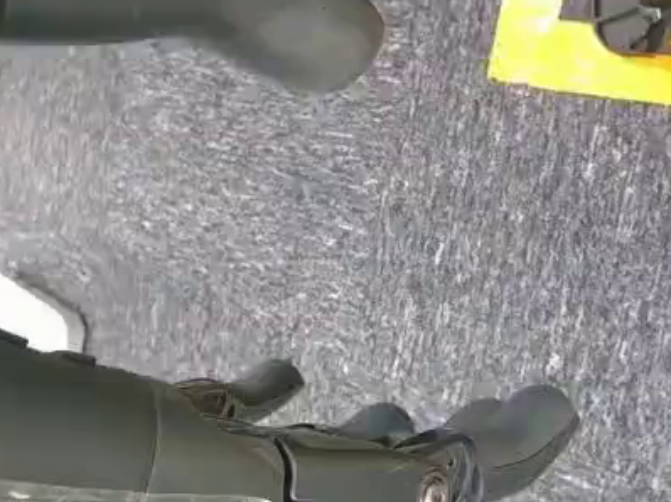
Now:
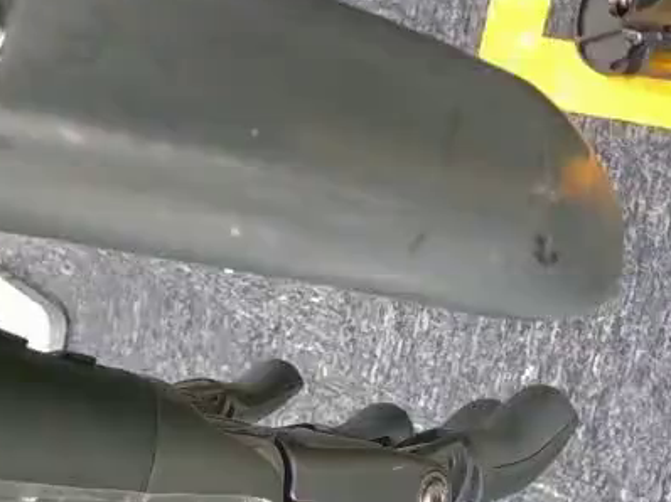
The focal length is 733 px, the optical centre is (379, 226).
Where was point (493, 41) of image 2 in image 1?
[508, 27]
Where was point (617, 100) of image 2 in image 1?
[637, 81]
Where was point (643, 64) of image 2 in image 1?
[662, 43]
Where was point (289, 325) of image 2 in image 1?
[308, 323]
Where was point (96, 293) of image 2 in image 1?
[113, 299]
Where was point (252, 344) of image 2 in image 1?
[270, 343]
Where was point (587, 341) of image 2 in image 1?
[613, 327]
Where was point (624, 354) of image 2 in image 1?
[652, 339]
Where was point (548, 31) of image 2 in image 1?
[564, 14]
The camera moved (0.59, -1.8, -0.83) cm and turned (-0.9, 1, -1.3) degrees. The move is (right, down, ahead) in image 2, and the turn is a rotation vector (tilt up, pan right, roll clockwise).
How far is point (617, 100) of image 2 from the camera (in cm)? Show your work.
Match in image 1: (637, 81)
Lens distortion: small
With the camera's turn undone = (637, 81) rotated by (0.9, -1, 1.3) degrees = (627, 76)
Parallax in y = 76 - 100 = -24 px
Pixels from centre = 76 - 226 = -150 px
Depth = (focal length * move down - pixels from centre * move ahead) / parallax = (733 * (-1.8) - (-150) * (-0.83)) / (-24) = (-1319.4 - 124.5) / (-24) = -1443.9 / (-24) = 60.2 cm
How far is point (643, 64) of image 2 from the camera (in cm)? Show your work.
Match in image 1: (662, 43)
Lens distortion: small
With the camera's turn undone = (662, 43) rotated by (0.9, -1, 1.3) degrees = (653, 38)
Parallax in y = 38 - 64 = -26 px
Pixels from centre = 38 - 226 = -188 px
Depth = (focal length * move down - pixels from centre * move ahead) / parallax = (733 * (-1.8) - (-188) * (-0.83)) / (-26) = (-1319.4 - 156.04) / (-26) = -1475.44 / (-26) = 56.7 cm
